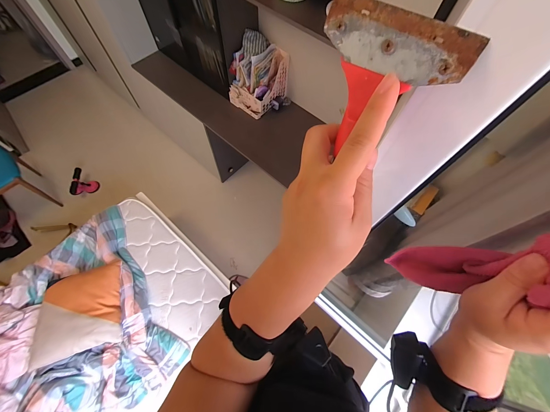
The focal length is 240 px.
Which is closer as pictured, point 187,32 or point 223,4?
point 223,4

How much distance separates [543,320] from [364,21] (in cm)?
24.7

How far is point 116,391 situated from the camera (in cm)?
114.3

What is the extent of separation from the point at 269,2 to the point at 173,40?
98.0cm

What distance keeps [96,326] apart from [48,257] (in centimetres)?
52.2

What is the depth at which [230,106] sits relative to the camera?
5.313ft

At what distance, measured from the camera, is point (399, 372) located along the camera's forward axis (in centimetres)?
31.0

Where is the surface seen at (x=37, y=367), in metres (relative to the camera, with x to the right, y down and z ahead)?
(-1.115, 0.756, 1.147)

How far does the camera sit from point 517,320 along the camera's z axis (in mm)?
195

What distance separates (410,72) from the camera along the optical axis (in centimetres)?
15.2

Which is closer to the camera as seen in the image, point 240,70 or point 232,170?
point 240,70

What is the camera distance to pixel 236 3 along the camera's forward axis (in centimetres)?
125.2

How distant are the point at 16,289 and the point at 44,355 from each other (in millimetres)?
441

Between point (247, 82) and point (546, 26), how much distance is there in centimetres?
155.2

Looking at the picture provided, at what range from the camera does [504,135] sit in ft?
2.892

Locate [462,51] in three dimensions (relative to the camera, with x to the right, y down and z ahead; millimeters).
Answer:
(104, -85, 135)

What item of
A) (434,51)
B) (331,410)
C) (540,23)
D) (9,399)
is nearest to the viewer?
(540,23)

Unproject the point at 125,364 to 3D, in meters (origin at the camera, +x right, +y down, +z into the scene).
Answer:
(-0.718, 0.763, 1.176)

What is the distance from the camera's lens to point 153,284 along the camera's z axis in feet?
4.592

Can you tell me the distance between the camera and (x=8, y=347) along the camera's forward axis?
3.850 ft

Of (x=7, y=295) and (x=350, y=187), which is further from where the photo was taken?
(x=7, y=295)

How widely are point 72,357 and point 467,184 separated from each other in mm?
1973

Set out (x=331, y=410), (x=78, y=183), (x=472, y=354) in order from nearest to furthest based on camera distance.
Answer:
(x=472, y=354) → (x=331, y=410) → (x=78, y=183)
